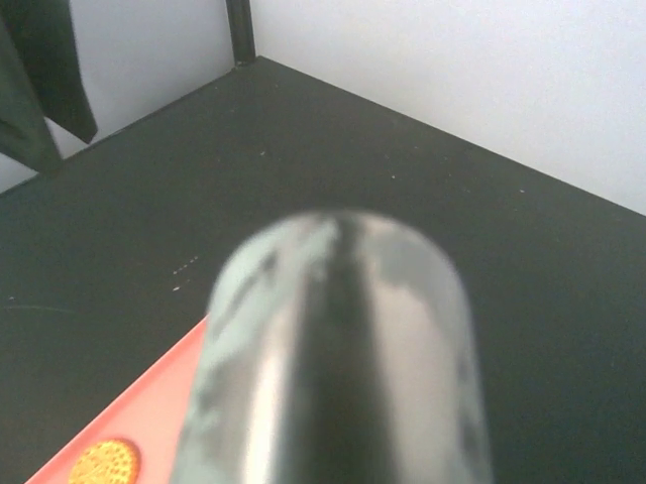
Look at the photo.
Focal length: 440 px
Judging by depth only, is the spot at <131, 430> nearer to the viewer than the spot at <492, 43>? Answer yes or no. -> Yes
From where this photo was taken, how far away is the spot at <100, 79> (inches)? Leave out the unit. -> 24.5
Quick one: depth of the spot at <246, 96> (inches)? Leave out the unit. -> 26.5
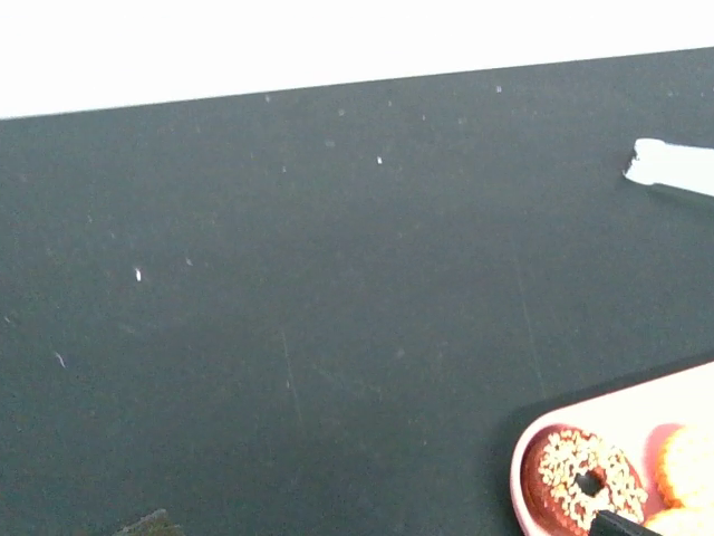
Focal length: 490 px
Judging by depth only, is the spot at <592, 429> nearer to the viewer than the spot at <355, 104>? Answer yes or no. -> Yes
From where this photo was taken, how far away is the spot at <483, 510> (inches)? Leave out the unit. -> 7.3
Quick one: depth of the spot at <438, 436> (inches)? Leave out the unit. -> 8.1
